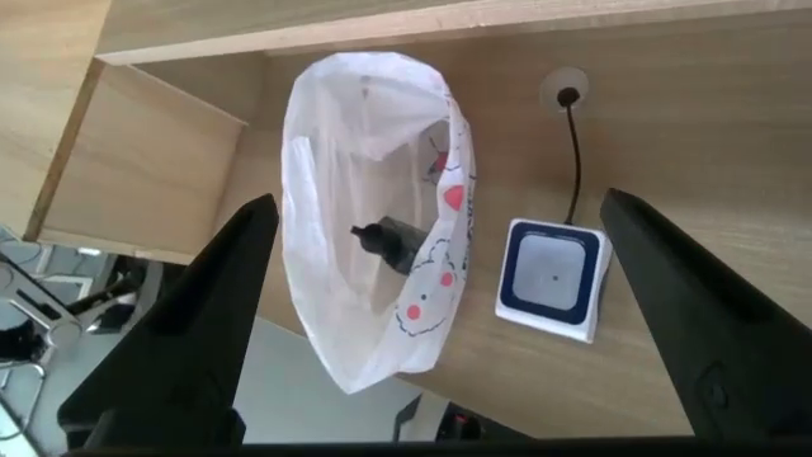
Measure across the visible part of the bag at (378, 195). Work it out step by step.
Real size ≈ 34.2 cm
Opposite edges: (378, 53), (378, 380)
Apparent size = 380 - 53 = 327 px
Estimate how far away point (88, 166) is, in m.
0.61
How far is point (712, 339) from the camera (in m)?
0.08
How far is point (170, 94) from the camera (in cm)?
67.5
